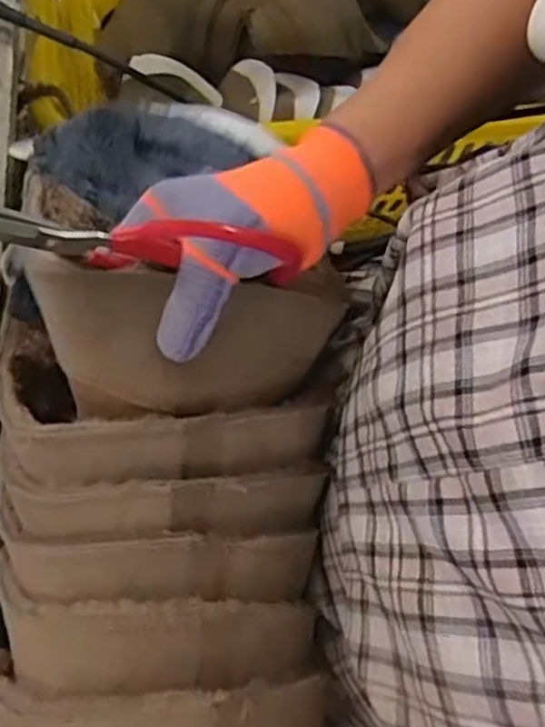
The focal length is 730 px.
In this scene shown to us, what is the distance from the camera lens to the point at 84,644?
312 millimetres

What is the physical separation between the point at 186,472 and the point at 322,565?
9.7 centimetres

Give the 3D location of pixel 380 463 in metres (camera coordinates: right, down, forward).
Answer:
(0.044, 0.039, 0.307)

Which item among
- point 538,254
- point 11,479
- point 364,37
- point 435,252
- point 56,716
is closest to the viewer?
point 538,254

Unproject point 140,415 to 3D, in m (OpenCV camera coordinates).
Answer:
(-0.061, 0.023, 0.339)

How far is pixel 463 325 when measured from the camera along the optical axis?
256mm

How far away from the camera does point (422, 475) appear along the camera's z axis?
0.889ft

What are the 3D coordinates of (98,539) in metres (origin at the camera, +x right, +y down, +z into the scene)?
(-0.076, 0.075, 0.326)

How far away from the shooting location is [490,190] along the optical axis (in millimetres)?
263

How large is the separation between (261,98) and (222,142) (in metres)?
0.510

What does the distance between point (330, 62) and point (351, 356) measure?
635 mm

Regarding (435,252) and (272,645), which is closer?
(435,252)

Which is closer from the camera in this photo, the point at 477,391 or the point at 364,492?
the point at 477,391

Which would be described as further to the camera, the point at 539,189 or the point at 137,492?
the point at 137,492

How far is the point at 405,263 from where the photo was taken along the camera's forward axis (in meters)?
0.291

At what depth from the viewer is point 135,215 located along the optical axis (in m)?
0.341

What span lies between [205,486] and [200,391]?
0.142 feet

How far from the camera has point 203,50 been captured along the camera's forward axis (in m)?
0.964

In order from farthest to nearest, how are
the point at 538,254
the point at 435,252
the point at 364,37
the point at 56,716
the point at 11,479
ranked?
the point at 364,37, the point at 11,479, the point at 56,716, the point at 435,252, the point at 538,254

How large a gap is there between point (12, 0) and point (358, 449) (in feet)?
1.376

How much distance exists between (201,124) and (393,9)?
1.817 feet

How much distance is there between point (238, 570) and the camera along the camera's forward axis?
1.114ft

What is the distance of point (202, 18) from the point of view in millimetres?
959
